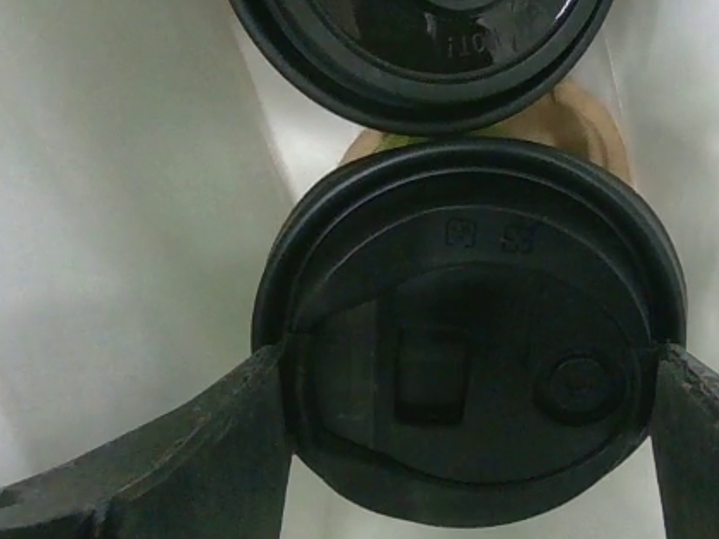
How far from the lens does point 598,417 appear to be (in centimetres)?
13.9

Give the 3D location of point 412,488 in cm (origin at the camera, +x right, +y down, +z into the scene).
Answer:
(1.1, 4.4, 14.9)

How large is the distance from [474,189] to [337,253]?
28 mm

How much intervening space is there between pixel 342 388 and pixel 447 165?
47 millimetres

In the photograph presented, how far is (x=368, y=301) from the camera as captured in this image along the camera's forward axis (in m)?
0.138

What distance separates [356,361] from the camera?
143 millimetres

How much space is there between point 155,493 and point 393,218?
6.5cm

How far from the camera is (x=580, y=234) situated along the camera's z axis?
0.129m

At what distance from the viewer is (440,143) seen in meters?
0.137

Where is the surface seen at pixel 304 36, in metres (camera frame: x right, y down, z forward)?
(-0.010, -0.045, 0.147)

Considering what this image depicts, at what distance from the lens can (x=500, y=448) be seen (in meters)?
0.144

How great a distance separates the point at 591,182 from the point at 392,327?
0.046 meters

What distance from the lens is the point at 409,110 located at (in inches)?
5.99

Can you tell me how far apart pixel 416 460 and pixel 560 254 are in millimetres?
51

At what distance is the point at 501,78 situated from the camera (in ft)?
0.487

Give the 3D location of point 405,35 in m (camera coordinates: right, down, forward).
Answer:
(0.010, -0.047, 0.148)

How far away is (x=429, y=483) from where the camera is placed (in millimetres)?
148

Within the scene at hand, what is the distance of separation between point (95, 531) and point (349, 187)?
8.1 centimetres
